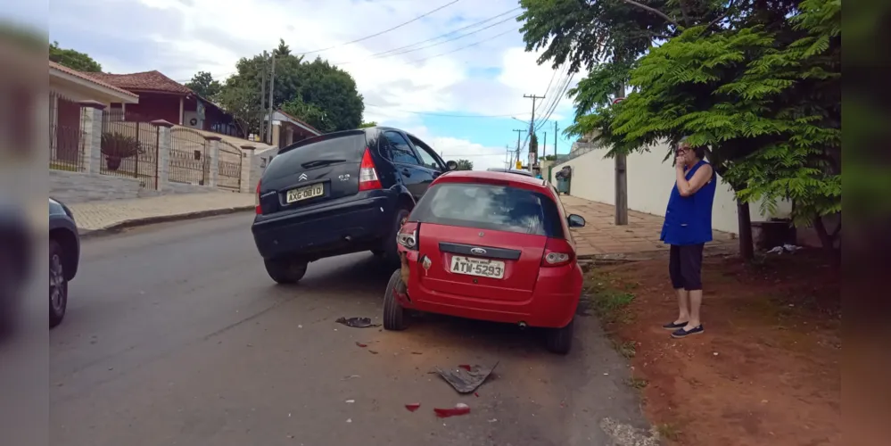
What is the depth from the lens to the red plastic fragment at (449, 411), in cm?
365.0
